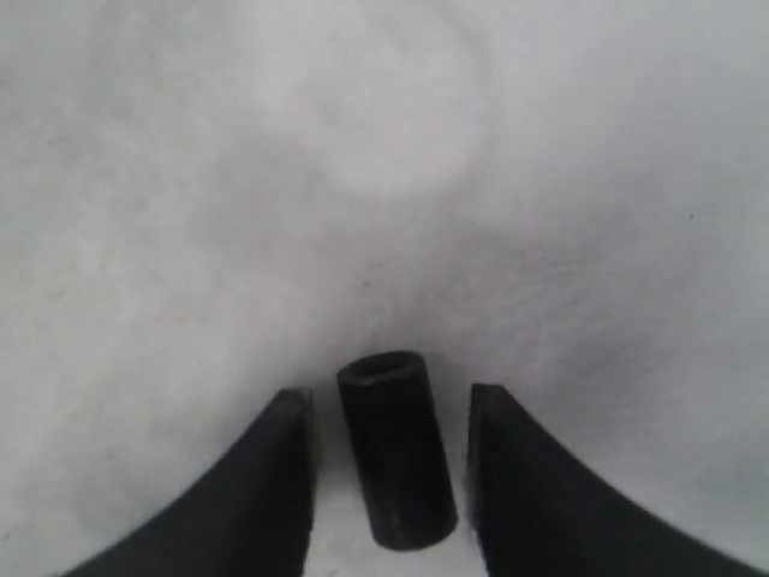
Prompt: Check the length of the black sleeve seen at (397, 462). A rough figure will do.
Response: approx. 4 cm

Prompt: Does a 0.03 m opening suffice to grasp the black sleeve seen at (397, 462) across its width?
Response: yes

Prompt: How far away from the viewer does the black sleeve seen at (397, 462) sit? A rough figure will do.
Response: approx. 12 cm

